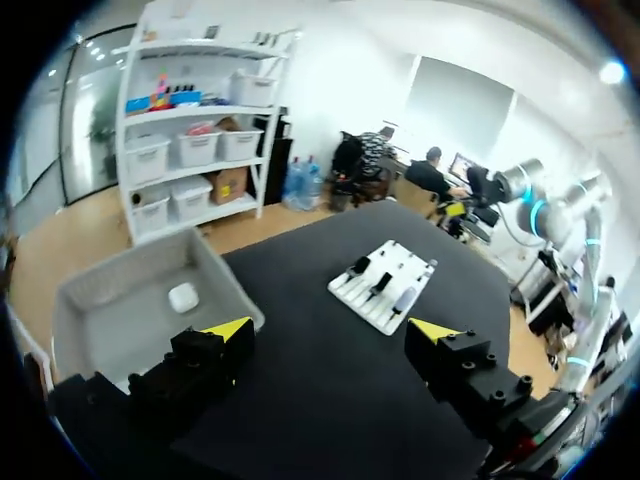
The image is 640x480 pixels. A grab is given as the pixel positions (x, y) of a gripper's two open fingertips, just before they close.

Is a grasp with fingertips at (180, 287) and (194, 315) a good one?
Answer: Yes

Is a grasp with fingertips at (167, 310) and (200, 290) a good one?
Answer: Yes

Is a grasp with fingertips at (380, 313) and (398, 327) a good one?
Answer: No

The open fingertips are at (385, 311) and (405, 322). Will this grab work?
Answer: No

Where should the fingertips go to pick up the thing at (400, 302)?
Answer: [[392, 297], [410, 310]]

